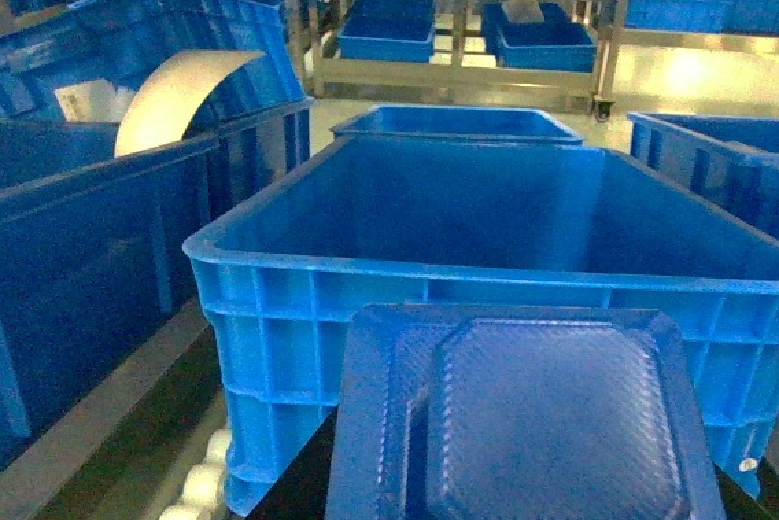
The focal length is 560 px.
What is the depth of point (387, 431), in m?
0.063
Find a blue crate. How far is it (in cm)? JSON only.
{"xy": [436, 513], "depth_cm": 5.8}
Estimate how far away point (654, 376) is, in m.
0.067
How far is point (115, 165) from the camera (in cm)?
43.0
